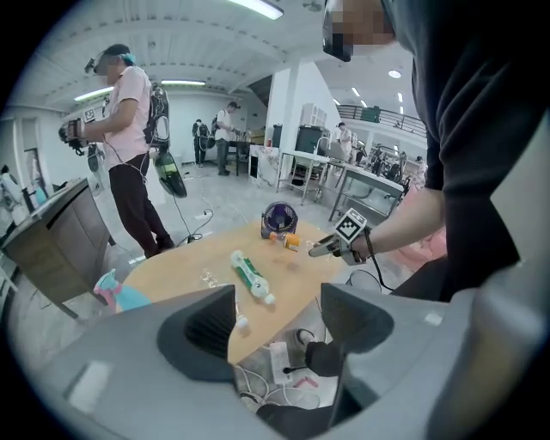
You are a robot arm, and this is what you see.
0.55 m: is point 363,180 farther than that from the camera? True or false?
True.
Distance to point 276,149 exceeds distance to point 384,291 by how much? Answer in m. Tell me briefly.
by 1.44 m
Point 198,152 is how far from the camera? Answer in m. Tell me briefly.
Point 198,152 sits about 3.49 m away.
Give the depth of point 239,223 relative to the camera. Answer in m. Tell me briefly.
Close to 1.48 m.
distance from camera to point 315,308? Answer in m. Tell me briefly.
0.77 m from the camera.
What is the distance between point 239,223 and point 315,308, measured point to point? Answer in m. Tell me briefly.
About 1.15 m, straight-line.
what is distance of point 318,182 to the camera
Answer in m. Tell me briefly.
It's roughly 2.43 m from the lens.
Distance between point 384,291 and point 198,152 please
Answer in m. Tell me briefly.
Close to 5.19 m.
